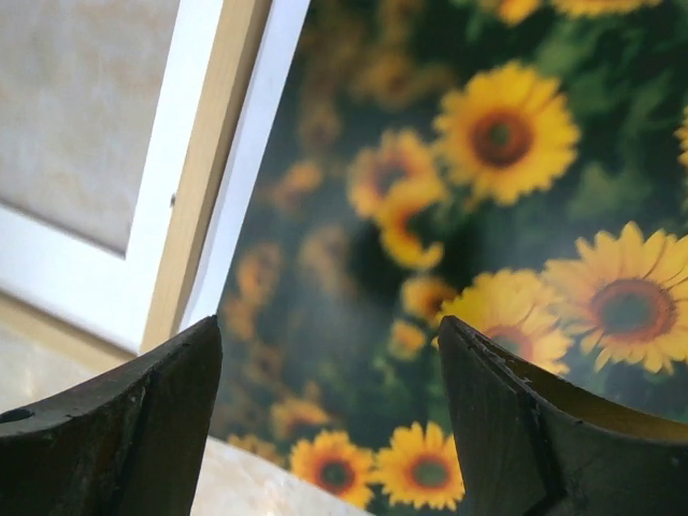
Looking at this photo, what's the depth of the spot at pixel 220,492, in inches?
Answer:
about 10.6 in
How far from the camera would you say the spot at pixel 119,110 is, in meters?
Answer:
about 0.245 m
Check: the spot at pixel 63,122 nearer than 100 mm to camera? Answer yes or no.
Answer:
no
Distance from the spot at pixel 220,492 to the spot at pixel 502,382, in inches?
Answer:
about 9.2 in
